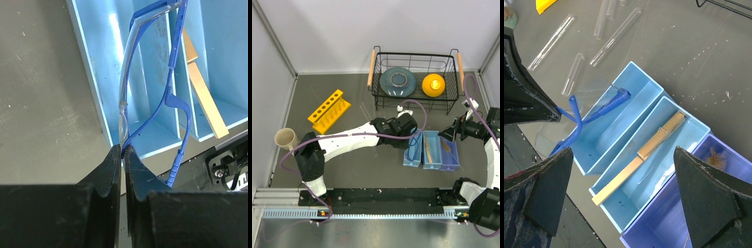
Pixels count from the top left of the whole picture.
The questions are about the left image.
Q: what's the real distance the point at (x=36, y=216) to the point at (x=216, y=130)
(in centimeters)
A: 21.5
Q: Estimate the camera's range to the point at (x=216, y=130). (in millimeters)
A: 215
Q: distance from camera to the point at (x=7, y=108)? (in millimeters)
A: 222
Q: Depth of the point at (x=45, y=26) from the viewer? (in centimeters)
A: 20.4
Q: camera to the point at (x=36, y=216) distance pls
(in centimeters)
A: 3.1
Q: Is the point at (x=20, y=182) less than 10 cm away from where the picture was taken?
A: No.
